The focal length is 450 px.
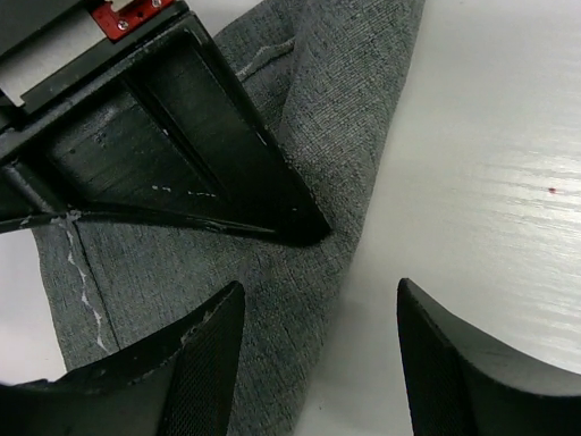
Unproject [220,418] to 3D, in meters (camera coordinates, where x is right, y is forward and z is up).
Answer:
(-0.018, 0.116, -0.053)

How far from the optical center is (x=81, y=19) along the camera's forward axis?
109 mm

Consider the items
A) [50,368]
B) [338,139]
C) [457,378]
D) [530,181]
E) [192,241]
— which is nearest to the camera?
[457,378]

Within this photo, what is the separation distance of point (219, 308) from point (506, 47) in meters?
0.135

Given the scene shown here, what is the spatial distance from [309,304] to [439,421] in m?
0.084

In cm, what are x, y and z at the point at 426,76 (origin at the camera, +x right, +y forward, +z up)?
(5.2, 16.8, 5.4)

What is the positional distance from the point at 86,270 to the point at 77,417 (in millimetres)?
189

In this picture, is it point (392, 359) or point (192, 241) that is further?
point (192, 241)

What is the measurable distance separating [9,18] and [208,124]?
5.0 centimetres

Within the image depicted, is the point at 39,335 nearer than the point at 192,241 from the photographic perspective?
No

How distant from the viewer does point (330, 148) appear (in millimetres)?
170

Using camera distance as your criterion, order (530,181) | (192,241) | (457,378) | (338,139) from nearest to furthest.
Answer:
(457,378) → (530,181) → (338,139) → (192,241)

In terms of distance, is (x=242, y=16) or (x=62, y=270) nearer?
(x=242, y=16)

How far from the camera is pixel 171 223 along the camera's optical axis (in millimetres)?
140

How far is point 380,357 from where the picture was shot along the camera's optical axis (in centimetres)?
16.4

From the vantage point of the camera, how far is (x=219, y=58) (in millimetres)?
120

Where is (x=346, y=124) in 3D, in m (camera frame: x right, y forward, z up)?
(0.021, 0.169, 0.035)

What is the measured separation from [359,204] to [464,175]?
0.132 feet

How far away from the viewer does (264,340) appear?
174mm

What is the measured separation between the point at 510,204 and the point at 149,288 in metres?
0.159

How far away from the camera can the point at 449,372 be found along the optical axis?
84 millimetres

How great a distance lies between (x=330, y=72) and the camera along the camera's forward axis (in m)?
0.171

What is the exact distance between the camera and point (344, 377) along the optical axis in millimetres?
169
